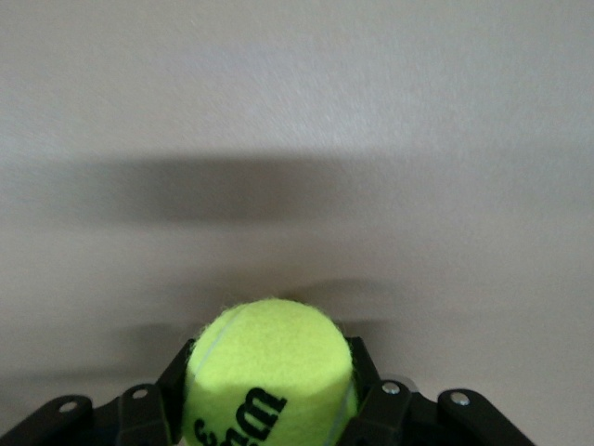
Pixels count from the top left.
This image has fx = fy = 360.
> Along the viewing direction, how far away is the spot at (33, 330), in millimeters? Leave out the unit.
164
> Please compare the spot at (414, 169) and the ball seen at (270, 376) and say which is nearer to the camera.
ball seen at (270, 376)
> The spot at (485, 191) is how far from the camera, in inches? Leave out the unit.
6.1
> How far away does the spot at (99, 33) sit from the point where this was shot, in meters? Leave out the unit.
0.142
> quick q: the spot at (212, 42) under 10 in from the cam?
Yep.
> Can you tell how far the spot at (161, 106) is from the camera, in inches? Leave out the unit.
5.8
